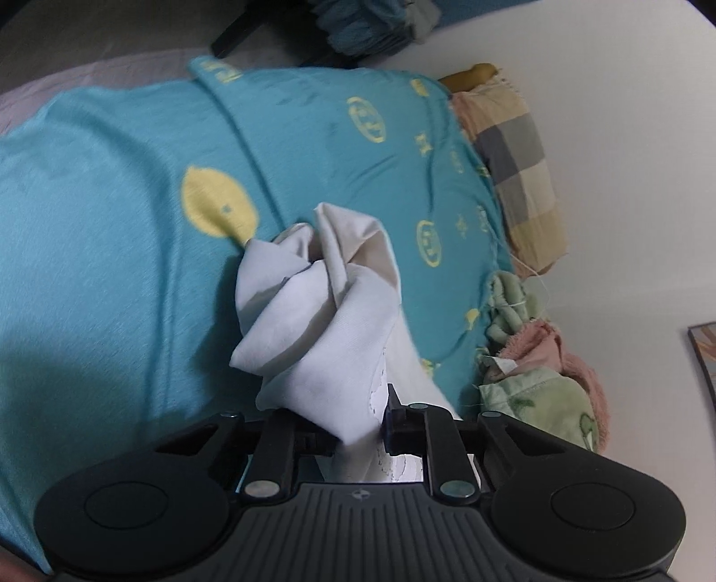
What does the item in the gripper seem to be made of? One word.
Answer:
Fabric
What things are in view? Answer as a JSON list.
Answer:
["black gripper", "crumpled white cloth item", "teal patterned bedsheet", "checked pillow", "pink and green fuzzy fabric", "blue fabric pile", "pale wall", "partly visible framed item on the wall"]
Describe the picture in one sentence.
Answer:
A black two-fingered gripper holds a crumpled white cloth item over a bed with a teal, yellow-patterned sheet, with a checked pillow and some fuzzy pink and green fabric along the wall.
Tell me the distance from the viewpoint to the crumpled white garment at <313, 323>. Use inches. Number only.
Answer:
6
